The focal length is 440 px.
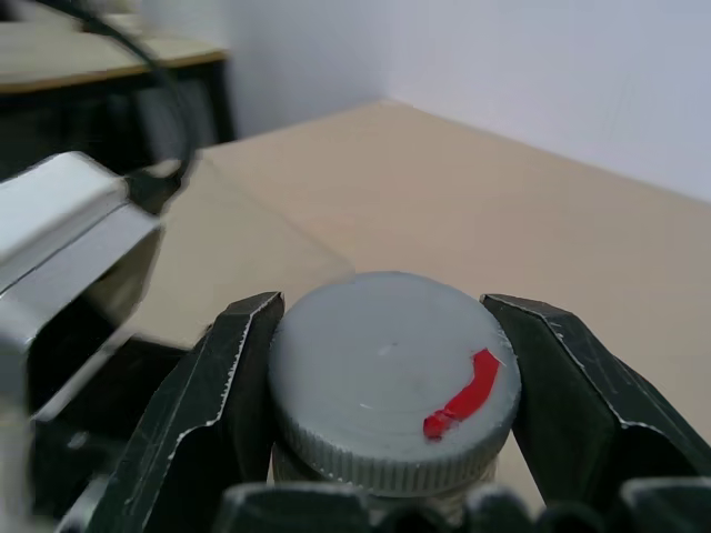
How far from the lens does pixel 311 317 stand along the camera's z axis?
8.6cm

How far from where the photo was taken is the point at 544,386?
7.2 centimetres

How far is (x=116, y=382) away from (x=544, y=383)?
0.117m

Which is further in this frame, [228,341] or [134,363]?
[134,363]

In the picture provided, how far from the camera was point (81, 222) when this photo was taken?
101mm

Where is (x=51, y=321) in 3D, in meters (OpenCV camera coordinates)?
(-0.065, 0.012, 0.094)

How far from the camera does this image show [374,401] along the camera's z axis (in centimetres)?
7.1

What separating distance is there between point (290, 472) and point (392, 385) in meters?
0.023

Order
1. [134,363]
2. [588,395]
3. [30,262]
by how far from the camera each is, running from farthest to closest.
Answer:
[134,363], [30,262], [588,395]

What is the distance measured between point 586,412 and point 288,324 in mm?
52

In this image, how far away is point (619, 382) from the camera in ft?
0.203

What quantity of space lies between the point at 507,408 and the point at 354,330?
0.096ft

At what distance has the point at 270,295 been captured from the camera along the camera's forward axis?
0.092 meters

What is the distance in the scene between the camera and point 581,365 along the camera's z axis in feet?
0.210

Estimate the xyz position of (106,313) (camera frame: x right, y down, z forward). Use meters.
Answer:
(-0.067, 0.013, 0.119)

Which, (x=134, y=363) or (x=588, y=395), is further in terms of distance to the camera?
(x=134, y=363)

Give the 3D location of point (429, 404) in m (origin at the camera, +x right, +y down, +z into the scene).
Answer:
(0.013, 0.022, 0.070)

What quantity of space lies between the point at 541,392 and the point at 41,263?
0.343ft

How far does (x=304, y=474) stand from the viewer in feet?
0.234

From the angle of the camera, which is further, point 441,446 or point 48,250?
point 48,250

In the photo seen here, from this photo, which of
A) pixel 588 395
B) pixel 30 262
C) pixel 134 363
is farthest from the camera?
pixel 134 363

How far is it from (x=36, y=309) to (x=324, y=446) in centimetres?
7.0

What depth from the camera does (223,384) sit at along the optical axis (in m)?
0.062
